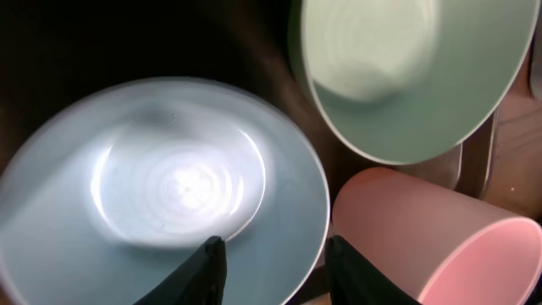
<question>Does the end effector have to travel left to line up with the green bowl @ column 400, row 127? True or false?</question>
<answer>False</answer>
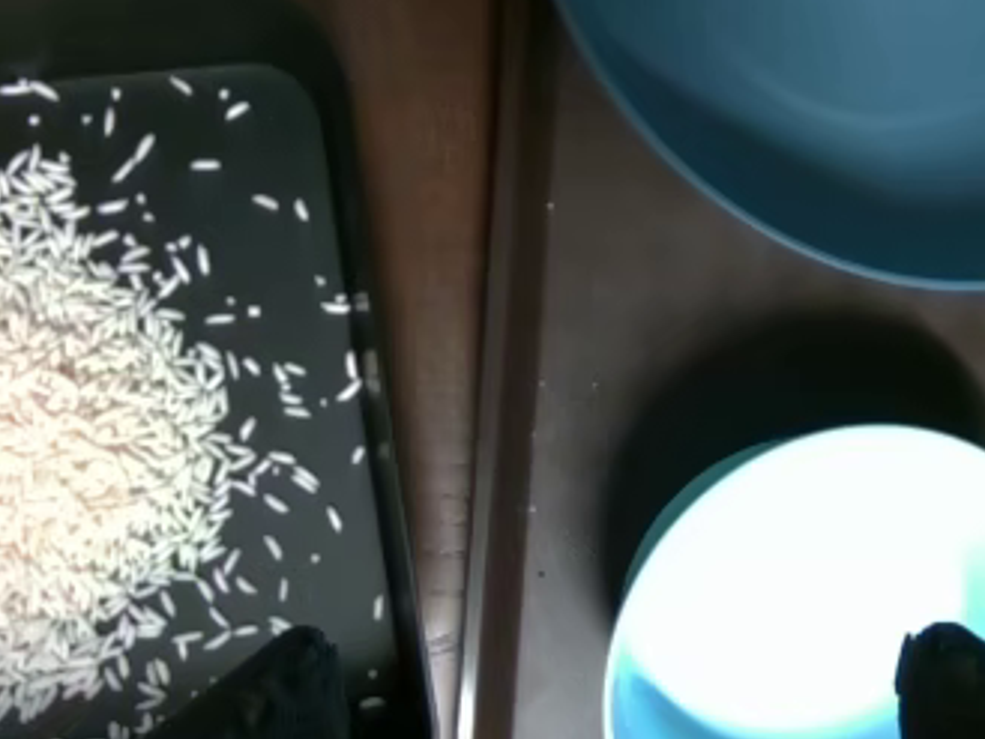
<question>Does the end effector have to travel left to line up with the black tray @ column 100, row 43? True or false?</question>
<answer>True</answer>
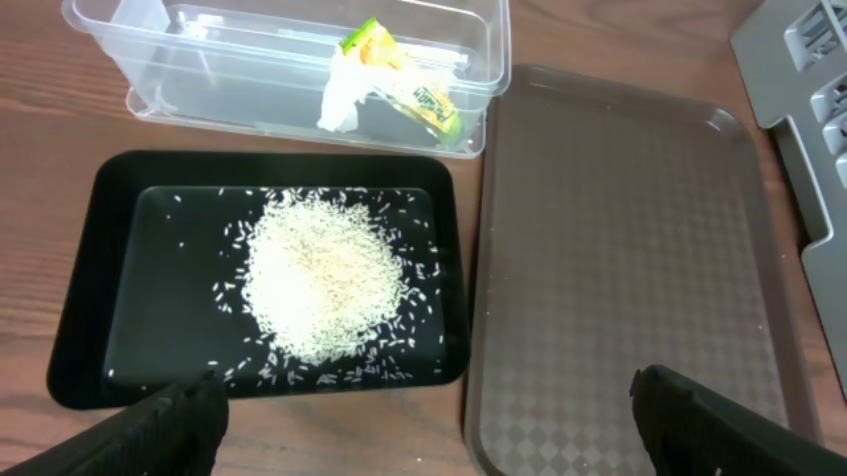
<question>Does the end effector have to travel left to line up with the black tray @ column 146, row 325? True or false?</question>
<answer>True</answer>
